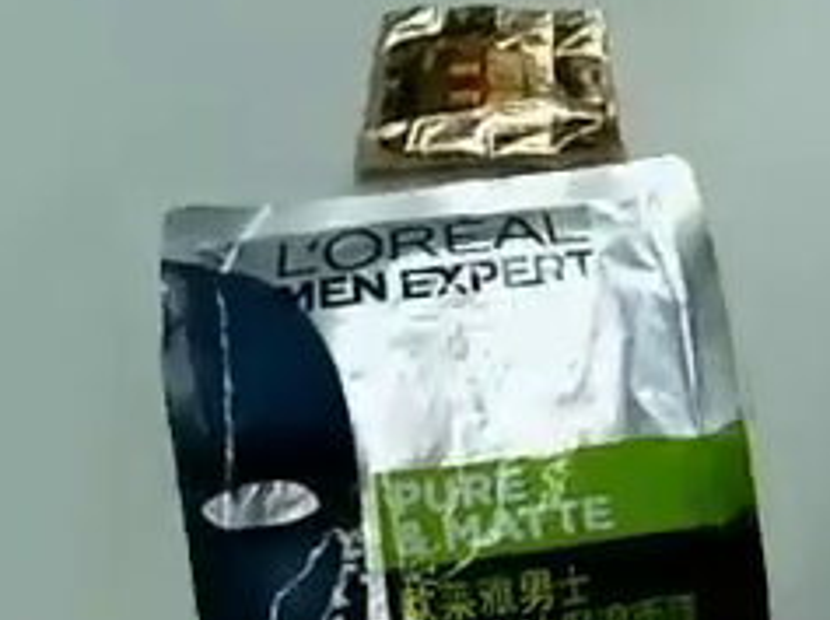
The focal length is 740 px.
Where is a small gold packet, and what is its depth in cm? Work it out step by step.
Position in the image: (485, 85)
Opposite edges: (372, 89), (611, 89)
Span in the image = 611 - 372 = 239 px
True span ≈ 6.2 cm
Distance = focal length · true span / span in the image = 740 · 6.2 / 239 = 19.2 cm
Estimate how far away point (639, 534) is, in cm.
13.1
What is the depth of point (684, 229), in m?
0.164
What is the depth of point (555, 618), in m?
0.125
